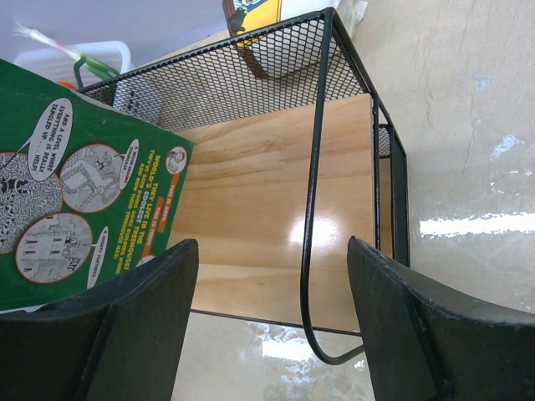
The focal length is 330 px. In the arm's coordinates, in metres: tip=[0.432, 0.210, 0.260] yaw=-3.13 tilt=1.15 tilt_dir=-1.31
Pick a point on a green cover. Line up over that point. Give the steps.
Green cover: at (89, 195)
Where the gripper would land: (328, 254)
Error right in the picture ≈ -0.125 m
Error up in the picture ≈ 0.035 m
Picture right, in the arm's axes = (cos(yaw), sin(yaw)) = (cos(-3.13), sin(-3.13)) = (-1.000, -0.012)
Picture up, in the arm's axes = (-sin(yaw), cos(yaw)) = (0.012, -1.000)
Move = error right * picture right + error up * picture up = -0.125 * (-1.000, -0.012) + 0.035 * (0.012, -1.000) = (0.125, -0.034) m
Target = tip + move = (0.432, 0.210) + (0.125, -0.034) = (0.557, 0.176) m
Distance to move = sqrt(0.125^2 + (-0.034)^2) = 0.130 m
Lined up before the move (within 0.02 m)? 0.130 >= 0.02, so no
